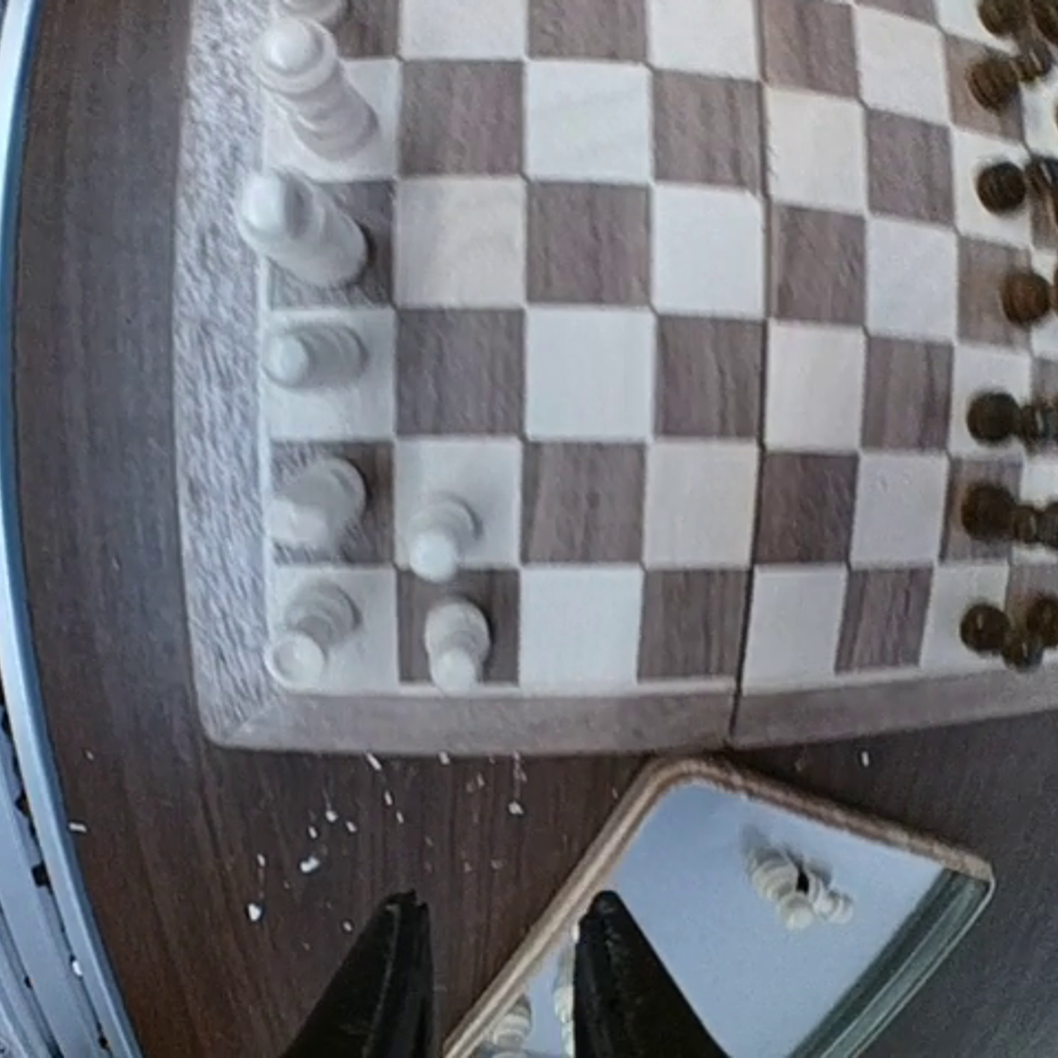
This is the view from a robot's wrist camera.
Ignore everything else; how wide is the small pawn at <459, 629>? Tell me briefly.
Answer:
About 1.5 cm, judging by the image.
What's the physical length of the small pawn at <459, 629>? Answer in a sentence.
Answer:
It's about 2.2 cm long.
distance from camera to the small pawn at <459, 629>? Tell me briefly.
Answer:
About 17.3 cm from the camera.
